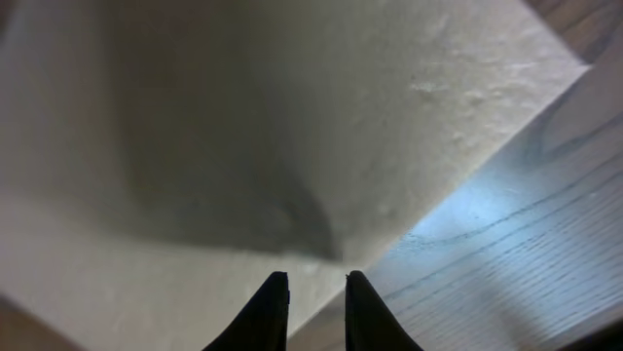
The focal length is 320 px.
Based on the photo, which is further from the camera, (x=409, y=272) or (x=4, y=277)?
(x=409, y=272)

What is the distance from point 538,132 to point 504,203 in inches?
1.95

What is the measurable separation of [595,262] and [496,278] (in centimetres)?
6.6

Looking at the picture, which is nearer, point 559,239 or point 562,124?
point 562,124

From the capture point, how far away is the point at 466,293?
23.5cm

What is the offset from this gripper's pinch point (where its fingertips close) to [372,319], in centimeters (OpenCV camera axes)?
(1.3, -0.3, -2.8)

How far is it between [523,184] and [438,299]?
103mm

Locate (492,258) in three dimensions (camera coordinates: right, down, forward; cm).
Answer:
(12.7, 5.9, 22.4)

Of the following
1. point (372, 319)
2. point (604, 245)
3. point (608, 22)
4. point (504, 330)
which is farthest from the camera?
point (504, 330)

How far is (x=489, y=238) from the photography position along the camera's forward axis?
8.62 inches

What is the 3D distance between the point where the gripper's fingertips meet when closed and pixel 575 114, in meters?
0.20

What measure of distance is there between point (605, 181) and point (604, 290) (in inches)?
3.39

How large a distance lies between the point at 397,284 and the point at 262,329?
19.2 cm

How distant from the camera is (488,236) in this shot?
0.22m

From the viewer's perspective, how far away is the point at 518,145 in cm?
19.7

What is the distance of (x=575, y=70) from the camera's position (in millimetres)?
181

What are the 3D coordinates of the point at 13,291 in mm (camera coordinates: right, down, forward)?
(-116, 44, 121)

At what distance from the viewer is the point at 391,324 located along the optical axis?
6.5cm

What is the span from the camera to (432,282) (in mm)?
233

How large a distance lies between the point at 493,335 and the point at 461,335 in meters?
0.02

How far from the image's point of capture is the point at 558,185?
204mm

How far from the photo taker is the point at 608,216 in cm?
20.9

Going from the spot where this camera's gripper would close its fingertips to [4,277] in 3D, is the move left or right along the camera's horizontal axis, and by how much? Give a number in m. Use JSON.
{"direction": "left", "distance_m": 0.117}

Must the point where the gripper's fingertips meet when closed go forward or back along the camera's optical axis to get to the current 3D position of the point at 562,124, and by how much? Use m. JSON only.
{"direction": "forward", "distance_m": 0.096}

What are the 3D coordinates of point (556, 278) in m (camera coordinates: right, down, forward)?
(0.175, 0.074, 0.226)

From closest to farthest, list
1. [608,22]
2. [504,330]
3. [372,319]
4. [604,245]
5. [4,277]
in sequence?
[372,319]
[4,277]
[608,22]
[604,245]
[504,330]
